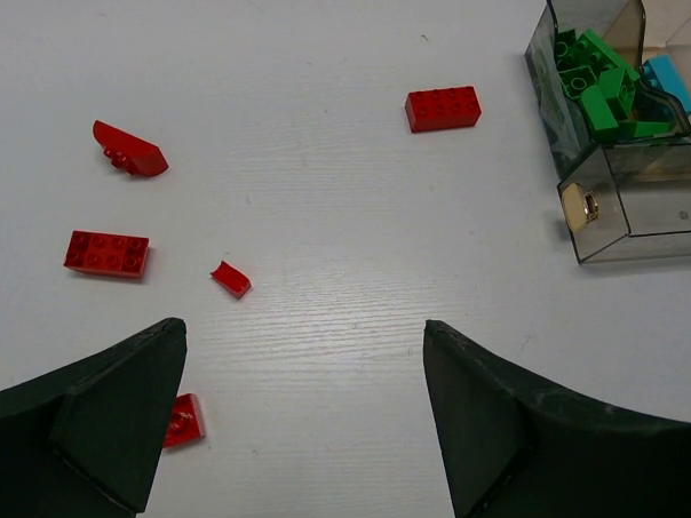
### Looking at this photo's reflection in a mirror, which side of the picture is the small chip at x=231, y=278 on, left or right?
Right

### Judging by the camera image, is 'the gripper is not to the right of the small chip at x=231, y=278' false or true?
False

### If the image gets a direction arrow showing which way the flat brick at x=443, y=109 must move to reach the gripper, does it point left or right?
Left

